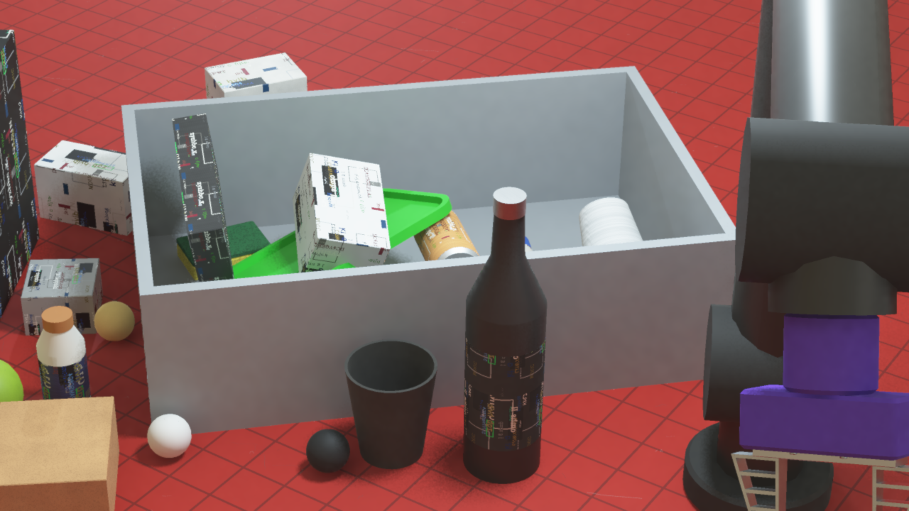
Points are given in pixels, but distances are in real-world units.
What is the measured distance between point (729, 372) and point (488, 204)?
0.631 meters

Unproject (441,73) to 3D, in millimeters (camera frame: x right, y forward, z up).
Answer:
(-18, 2577, 250)

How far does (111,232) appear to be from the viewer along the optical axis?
2207mm

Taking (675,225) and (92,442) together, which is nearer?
(92,442)

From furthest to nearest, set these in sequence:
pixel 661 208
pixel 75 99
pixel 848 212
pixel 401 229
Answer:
pixel 75 99 → pixel 661 208 → pixel 401 229 → pixel 848 212

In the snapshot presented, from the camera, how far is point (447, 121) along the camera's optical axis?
7.191 feet

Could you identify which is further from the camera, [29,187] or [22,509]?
[29,187]

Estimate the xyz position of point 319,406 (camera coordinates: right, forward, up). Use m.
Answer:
(-0.136, 1.891, -0.152)

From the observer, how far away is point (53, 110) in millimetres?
2471

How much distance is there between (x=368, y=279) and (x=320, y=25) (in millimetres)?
958

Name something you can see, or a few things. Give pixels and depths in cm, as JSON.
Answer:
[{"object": "cup", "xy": [390, 413], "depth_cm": 178.6}]

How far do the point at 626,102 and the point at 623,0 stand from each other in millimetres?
610

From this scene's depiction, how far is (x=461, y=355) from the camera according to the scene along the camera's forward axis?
189.2cm

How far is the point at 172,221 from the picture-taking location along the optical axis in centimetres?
219.1

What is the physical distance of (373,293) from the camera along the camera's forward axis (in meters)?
1.833

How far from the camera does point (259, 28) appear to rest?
2695 millimetres

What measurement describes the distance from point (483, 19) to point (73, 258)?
824 millimetres

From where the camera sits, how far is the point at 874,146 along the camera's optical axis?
117.7cm
